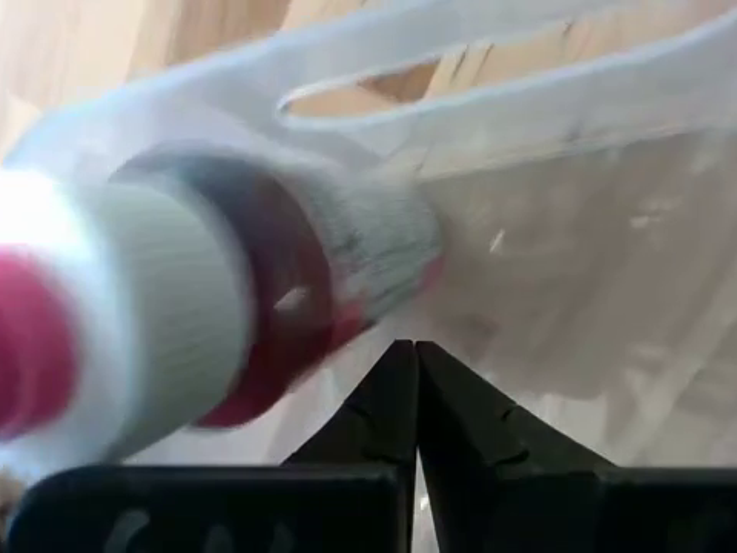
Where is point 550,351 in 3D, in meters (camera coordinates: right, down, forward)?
(0.045, 0.018, 0.121)

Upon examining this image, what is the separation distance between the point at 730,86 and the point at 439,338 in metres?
0.084

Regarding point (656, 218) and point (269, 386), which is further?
point (656, 218)

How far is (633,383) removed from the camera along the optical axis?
116 mm

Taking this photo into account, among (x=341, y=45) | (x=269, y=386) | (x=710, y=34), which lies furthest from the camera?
(x=341, y=45)

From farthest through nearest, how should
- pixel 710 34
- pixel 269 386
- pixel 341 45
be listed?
pixel 341 45 → pixel 710 34 → pixel 269 386

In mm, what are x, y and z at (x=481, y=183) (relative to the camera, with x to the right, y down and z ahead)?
(27, -22, 120)

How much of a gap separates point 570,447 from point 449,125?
0.270 ft

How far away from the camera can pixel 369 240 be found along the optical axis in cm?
9.5

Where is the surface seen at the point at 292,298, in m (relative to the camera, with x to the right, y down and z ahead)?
(-0.012, 0.003, 0.076)

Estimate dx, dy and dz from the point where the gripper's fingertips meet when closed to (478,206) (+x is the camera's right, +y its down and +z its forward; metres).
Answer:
(0.015, -0.037, 0.012)

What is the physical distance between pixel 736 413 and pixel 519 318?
52 millimetres

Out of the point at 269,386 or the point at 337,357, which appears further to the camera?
the point at 337,357

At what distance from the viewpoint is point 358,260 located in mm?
91

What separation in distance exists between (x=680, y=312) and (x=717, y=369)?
15mm

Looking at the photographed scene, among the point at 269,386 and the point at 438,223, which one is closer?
the point at 269,386

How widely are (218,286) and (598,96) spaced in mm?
93

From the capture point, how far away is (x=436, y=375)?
3.41 inches

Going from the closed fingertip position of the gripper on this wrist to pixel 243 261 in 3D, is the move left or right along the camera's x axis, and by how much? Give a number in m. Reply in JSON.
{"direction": "left", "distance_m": 0.029}

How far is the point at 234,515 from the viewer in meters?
0.035

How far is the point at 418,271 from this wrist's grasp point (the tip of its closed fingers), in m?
0.022

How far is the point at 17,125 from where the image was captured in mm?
162

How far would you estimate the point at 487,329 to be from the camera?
0.125 m

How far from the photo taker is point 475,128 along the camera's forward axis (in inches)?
4.66

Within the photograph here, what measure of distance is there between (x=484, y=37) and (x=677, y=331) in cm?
8.1

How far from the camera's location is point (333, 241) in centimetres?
8.5

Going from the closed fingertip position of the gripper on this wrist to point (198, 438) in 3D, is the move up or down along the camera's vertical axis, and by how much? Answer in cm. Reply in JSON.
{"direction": "down", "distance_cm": 3.2}
